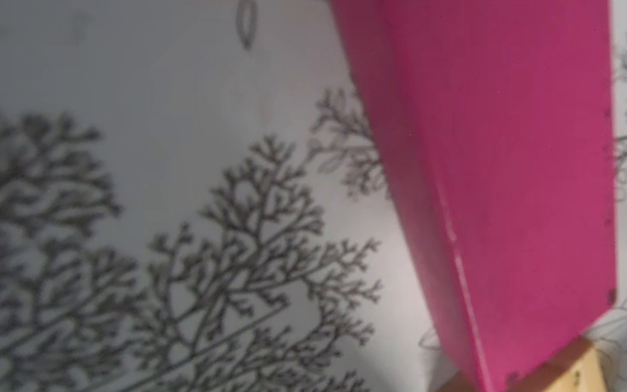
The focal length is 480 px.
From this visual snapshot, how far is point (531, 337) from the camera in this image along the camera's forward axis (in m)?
0.067

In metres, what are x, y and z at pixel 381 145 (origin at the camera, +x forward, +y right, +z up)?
(0.061, 0.009, 0.006)

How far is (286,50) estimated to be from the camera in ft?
0.186

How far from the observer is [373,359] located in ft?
0.255

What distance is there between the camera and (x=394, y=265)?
7.3 cm

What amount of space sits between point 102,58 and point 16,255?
0.069 ft

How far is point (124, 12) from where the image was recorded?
0.167 feet

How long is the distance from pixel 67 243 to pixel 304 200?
0.086 ft

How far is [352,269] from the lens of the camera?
2.76 inches

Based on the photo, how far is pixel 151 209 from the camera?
2.29 inches

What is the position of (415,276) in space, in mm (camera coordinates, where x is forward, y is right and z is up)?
(75, 17, -12)

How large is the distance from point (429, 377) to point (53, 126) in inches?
2.65

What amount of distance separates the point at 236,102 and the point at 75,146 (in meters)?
0.016

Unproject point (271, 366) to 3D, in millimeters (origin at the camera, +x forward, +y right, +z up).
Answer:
(71, -6, -23)

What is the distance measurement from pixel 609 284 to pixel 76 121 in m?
0.075

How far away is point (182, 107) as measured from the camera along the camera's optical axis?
5.6 cm

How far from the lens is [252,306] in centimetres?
6.7
